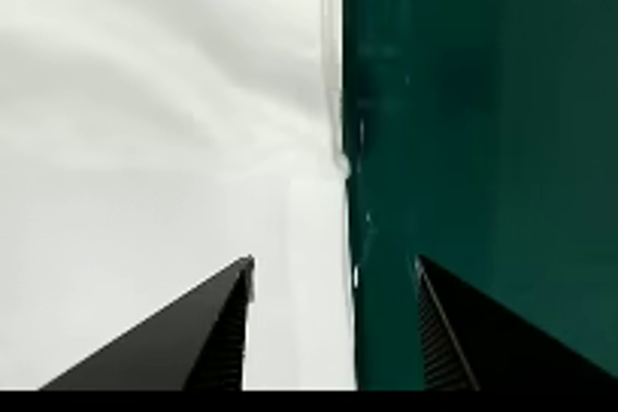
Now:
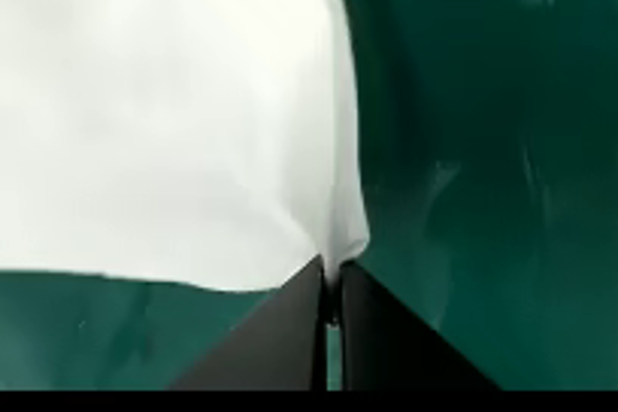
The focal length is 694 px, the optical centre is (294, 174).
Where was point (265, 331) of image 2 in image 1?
on the gripper
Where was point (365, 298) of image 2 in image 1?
on the gripper
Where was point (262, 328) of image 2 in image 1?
on the gripper
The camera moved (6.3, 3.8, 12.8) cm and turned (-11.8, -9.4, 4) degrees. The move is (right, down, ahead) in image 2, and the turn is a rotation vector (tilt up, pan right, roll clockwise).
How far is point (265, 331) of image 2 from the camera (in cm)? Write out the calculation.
Same point in image 1: it moves with the camera, so can't triangulate
Depth ≈ 12.4 cm
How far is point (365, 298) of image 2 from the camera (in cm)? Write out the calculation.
Same point in image 1: it moves with the camera, so can't triangulate
Depth ≈ 14.1 cm
